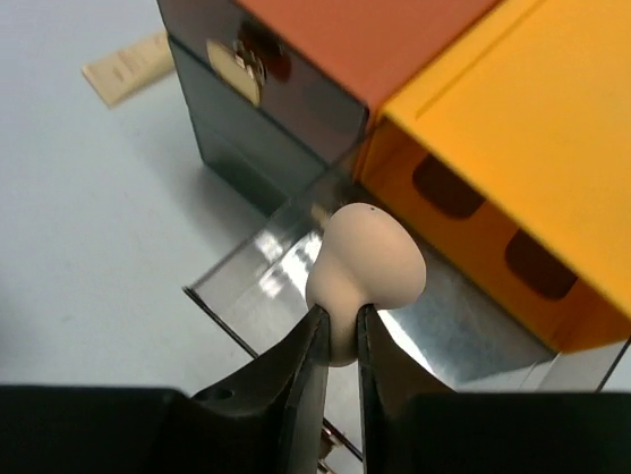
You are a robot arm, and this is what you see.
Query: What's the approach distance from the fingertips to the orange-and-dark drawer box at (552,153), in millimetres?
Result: 97
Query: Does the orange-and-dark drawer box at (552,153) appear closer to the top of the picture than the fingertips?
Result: yes
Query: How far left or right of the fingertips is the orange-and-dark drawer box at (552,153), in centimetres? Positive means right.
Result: 9.8
